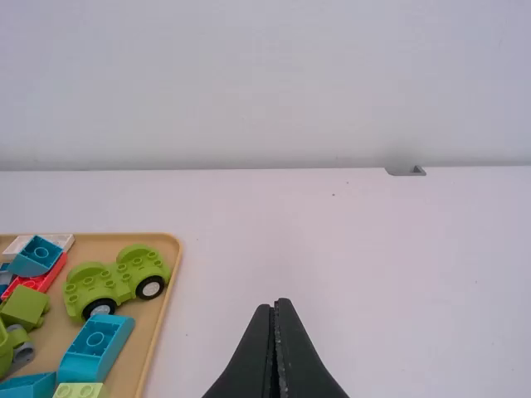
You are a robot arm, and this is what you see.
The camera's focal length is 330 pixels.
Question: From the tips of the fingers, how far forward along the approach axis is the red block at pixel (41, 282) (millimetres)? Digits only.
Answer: 186

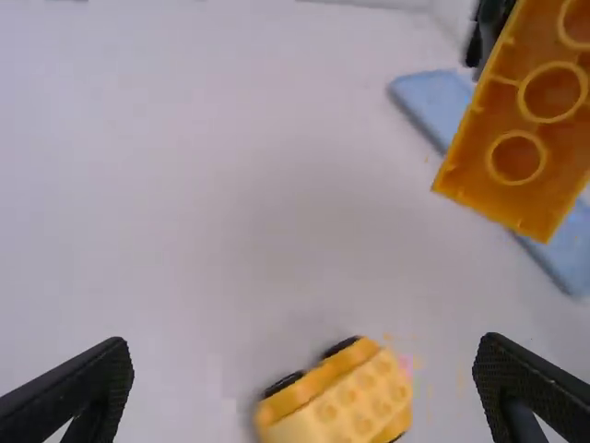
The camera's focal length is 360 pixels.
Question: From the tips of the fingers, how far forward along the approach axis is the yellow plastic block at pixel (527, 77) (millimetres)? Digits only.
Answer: 57

